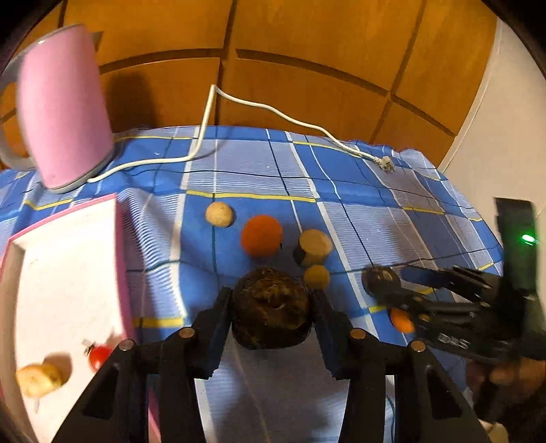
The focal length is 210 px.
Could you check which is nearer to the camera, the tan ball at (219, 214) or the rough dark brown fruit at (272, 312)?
The rough dark brown fruit
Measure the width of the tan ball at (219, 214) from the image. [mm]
30mm
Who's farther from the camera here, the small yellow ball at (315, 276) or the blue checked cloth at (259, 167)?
The blue checked cloth
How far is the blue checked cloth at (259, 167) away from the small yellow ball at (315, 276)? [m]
0.186m
